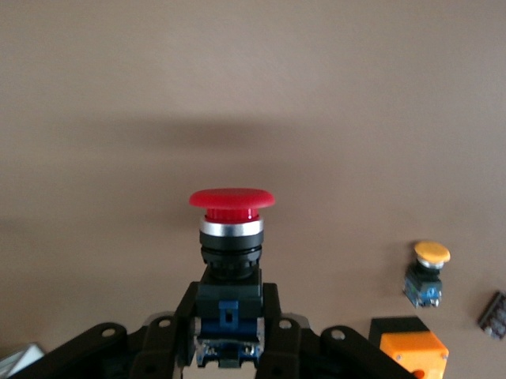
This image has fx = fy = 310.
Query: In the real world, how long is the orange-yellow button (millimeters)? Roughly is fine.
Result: Best guess, 87mm.
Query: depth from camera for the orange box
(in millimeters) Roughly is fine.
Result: It's about 378mm away.
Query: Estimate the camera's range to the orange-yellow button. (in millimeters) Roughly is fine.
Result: Estimated at 378mm.
